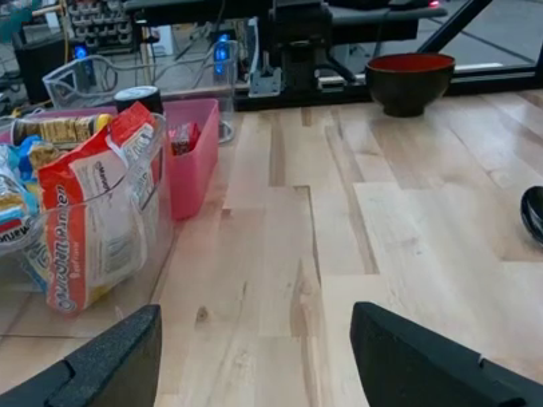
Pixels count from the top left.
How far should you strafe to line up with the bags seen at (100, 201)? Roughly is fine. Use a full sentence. The arm's lateral step to align the jaws with the bags seen at (100, 201) is 8 centimetres to the left.
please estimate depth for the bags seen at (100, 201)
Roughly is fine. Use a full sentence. The picture puts the bags seen at (100, 201) at a depth of 26 centimetres.
